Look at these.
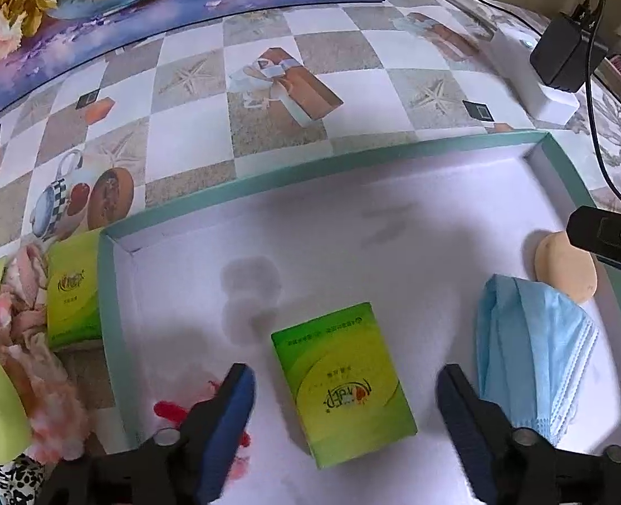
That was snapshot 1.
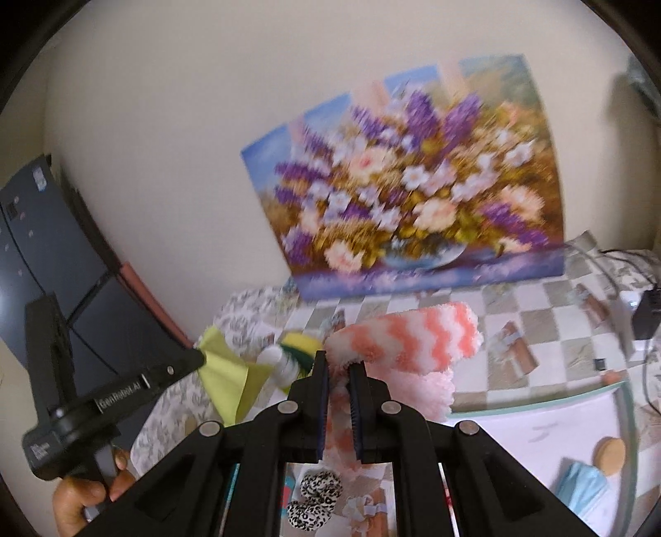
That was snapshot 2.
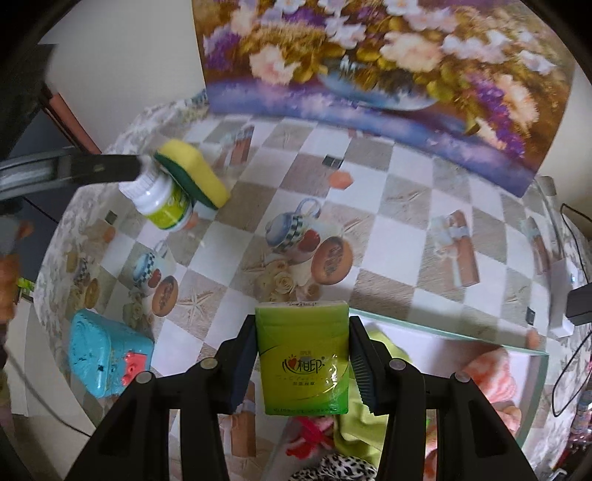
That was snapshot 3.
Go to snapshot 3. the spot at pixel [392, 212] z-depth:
24.0 cm.
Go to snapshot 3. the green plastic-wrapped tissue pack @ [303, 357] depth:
9.7 cm.
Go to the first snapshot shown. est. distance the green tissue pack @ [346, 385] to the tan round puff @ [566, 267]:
14.8 cm.
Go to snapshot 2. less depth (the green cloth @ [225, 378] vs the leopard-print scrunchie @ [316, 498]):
The green cloth.
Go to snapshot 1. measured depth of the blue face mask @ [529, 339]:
13.1 cm.
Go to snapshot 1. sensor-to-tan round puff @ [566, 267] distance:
16.1 cm.
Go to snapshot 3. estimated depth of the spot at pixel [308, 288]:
22.4 cm.
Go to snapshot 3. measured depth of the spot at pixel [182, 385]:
6.6 cm.
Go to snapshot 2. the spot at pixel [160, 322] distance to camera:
135.4 cm.
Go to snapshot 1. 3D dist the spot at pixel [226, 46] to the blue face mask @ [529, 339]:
31.5 cm.
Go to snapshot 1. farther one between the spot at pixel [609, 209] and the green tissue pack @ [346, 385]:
The spot at pixel [609, 209].
